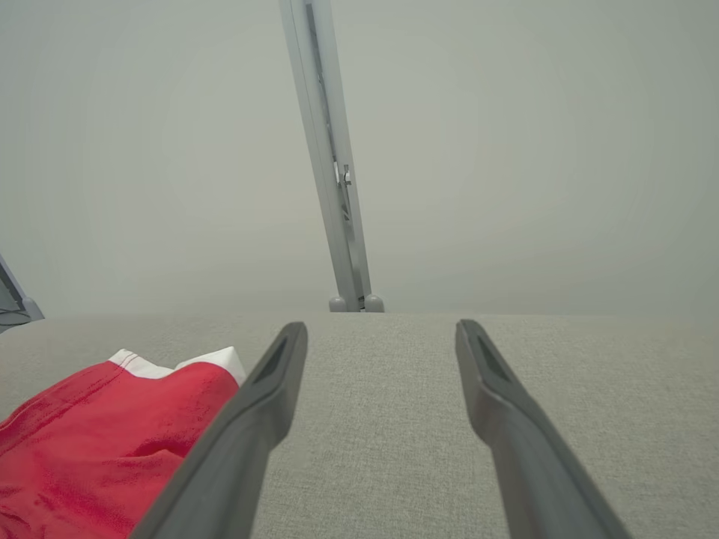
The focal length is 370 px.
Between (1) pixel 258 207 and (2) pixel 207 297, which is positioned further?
(2) pixel 207 297

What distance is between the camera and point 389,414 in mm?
286

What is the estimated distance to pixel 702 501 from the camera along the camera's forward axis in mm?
193

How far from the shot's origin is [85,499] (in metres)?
0.208

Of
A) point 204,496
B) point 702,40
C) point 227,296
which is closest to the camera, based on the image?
point 204,496

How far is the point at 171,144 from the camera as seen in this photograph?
2.399ft

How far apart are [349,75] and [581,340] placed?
51.2 cm

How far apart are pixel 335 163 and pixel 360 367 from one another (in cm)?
43.4

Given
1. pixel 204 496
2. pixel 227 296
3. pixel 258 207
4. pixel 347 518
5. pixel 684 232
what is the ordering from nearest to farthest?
pixel 204 496 < pixel 347 518 < pixel 684 232 < pixel 258 207 < pixel 227 296

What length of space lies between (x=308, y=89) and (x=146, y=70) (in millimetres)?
300

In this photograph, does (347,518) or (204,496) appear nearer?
(204,496)

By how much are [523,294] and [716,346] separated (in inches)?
14.03

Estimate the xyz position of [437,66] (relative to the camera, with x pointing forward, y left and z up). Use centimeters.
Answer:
(56.5, -11.6, 30.1)

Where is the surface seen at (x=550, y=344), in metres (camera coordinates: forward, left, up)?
(0.351, -0.189, -0.074)

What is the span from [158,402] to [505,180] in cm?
56.5

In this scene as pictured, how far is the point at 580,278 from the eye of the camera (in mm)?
631

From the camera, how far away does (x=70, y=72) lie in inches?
28.46

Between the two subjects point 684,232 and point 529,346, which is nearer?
point 529,346

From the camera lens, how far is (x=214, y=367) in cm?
28.2

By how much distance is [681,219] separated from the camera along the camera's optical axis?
0.548m

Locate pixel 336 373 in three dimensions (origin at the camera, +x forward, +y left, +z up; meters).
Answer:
(0.345, 0.022, -0.099)

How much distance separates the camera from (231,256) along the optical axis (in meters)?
0.808

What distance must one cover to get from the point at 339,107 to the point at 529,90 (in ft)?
0.963
